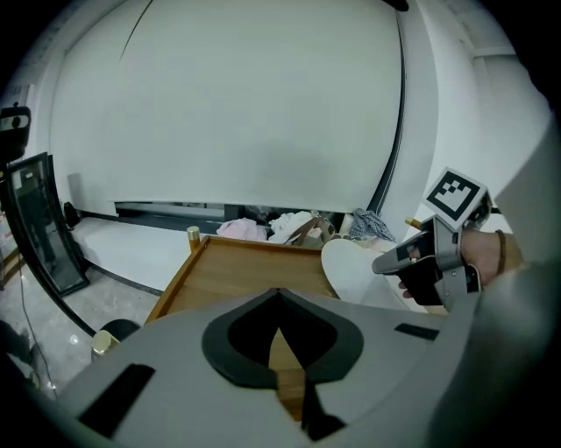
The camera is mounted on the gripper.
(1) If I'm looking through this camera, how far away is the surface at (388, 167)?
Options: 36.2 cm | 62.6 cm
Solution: 62.6 cm
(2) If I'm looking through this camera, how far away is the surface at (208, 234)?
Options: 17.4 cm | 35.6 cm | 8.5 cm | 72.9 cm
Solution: 72.9 cm
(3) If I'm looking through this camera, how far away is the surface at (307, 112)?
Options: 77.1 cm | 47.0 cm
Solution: 47.0 cm
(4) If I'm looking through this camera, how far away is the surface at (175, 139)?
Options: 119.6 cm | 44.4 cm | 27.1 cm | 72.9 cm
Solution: 44.4 cm
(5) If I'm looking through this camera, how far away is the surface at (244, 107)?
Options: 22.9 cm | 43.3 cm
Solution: 43.3 cm
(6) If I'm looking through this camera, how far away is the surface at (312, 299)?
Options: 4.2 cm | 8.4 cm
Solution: 8.4 cm
